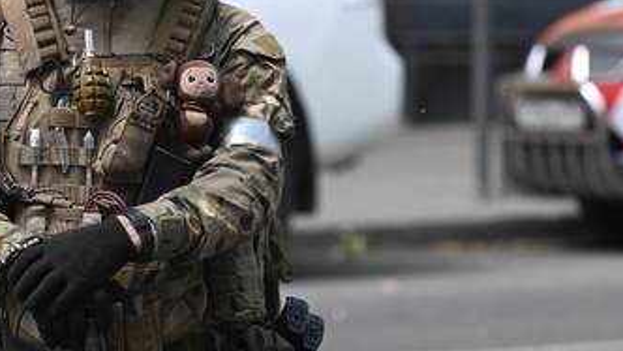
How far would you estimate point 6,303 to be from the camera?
5936mm

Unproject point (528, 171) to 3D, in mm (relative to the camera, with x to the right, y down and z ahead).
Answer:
(1072, -19, 20470)

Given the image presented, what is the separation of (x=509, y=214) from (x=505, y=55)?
8491 mm

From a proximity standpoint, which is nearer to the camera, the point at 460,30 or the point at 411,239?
the point at 411,239

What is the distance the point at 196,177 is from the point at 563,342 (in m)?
9.29

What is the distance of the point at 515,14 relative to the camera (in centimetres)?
3007

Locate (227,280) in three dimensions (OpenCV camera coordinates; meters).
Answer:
(-0.13, 0.16, 6.18)

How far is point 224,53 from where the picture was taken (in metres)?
6.19

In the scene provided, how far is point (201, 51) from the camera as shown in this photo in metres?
6.17

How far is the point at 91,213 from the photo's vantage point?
5.87 m

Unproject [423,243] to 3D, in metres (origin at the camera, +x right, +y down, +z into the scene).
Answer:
(0.57, 0.35, 21.15)

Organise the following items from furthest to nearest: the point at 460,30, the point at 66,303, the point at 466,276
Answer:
the point at 460,30 > the point at 466,276 > the point at 66,303

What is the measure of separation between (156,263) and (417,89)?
24.1m

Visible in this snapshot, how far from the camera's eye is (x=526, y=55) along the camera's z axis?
3031 centimetres

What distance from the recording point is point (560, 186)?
66.0 feet

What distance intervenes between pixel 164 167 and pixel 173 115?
8cm

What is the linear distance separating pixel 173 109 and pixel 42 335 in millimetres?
522

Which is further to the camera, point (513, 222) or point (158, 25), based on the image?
point (513, 222)

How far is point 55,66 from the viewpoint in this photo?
6087mm

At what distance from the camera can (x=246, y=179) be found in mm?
5911

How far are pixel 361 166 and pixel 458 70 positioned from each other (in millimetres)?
3681

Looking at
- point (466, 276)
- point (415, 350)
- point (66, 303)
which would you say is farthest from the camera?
point (466, 276)
